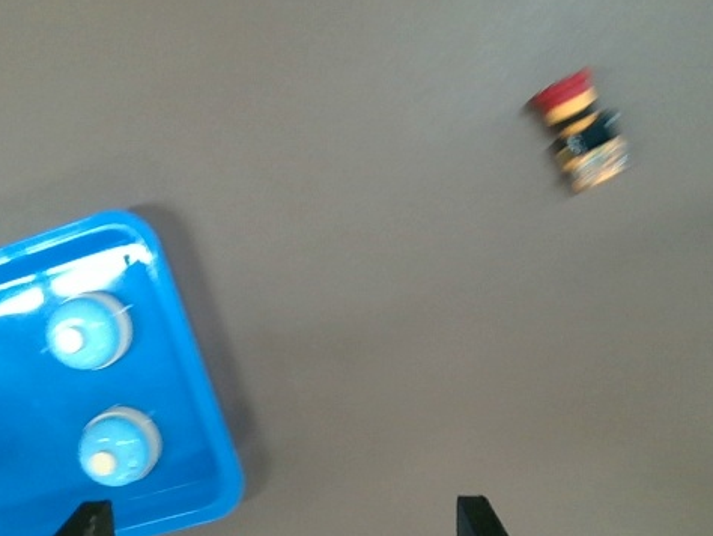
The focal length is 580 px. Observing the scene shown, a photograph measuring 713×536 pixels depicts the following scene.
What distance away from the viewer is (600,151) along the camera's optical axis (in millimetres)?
421

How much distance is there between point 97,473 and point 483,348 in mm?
324

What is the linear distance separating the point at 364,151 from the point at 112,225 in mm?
201

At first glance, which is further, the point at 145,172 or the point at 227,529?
the point at 227,529

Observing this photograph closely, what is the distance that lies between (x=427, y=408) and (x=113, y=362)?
26.6 centimetres

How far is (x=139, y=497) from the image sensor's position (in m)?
0.490

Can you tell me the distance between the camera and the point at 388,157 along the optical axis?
17.87 inches

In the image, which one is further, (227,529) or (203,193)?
(227,529)

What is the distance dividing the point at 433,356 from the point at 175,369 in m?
0.214

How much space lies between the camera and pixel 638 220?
45.3 centimetres

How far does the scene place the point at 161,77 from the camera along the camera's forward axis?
1.486ft

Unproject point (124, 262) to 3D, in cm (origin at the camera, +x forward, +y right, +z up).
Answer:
(46.7, -19.0, 0.4)

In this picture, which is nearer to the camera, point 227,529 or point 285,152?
point 285,152

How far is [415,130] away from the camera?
17.76 inches

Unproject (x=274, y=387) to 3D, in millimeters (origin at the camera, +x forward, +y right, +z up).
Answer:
(478, -68, -100)

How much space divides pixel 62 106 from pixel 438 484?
1.428 feet

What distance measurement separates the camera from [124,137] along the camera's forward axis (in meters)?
0.459

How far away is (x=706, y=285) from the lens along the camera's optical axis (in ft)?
1.498

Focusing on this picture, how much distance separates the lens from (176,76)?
0.452 meters

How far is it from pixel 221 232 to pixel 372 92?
16.0 centimetres

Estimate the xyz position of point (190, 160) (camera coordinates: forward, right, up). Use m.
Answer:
(0.459, -0.132, 0.085)
